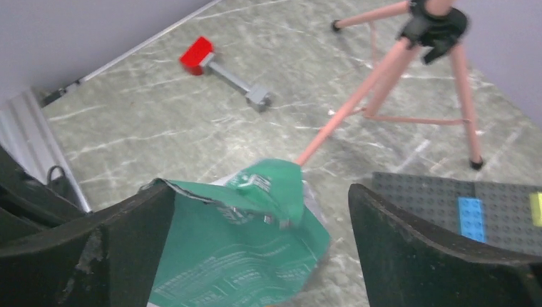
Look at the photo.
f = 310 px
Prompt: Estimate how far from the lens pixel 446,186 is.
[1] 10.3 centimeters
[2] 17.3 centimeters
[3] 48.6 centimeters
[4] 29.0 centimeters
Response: 3

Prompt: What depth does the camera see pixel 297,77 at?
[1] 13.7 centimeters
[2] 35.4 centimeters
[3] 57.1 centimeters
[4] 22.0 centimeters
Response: 3

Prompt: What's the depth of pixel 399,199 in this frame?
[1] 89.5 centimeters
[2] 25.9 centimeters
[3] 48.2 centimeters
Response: 3

